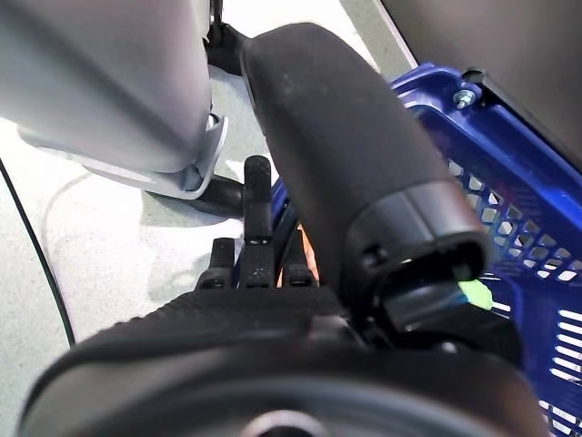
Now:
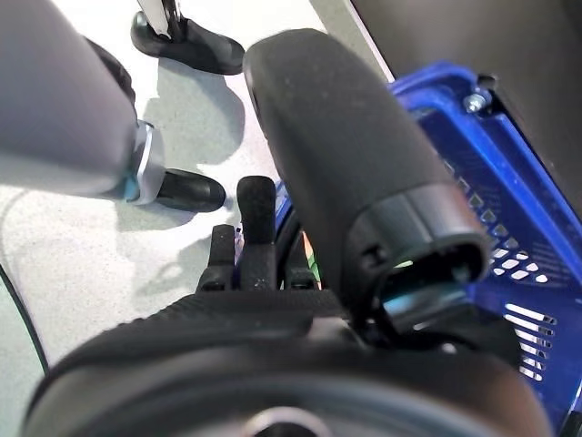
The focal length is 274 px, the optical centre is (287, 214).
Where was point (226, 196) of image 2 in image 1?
hidden
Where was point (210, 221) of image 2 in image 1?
[240, 224]
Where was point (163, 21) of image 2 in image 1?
[205, 25]
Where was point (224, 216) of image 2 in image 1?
hidden
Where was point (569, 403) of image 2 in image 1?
out of view
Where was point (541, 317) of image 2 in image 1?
out of view
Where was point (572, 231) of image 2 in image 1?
out of view
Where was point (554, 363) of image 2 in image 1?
out of view
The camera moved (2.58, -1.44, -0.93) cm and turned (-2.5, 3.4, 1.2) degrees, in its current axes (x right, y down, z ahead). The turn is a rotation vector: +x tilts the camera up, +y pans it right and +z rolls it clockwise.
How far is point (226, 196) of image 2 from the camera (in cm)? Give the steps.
Same point in image 1: hidden, so can't triangulate
Depth by eye: about 50.5 cm
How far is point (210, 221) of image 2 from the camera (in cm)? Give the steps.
Same point in image 1: (240, 224)
Lens distortion: small
Corrected for the turn = (240, 224) rotated by (2.5, -3.4, -1.2) degrees = (223, 213)
Disparity in x = 223 - 210 = 13 px
Pixels from centre = 223 - 287 = -64 px
Depth = (focal length * move right - pixels from centre * move ahead) / disparity = (274 * 2.58 - (-64) * (-0.93)) / 13 = (706.92 - 59.52) / 13 = 647.4 / 13 = 49.8 cm
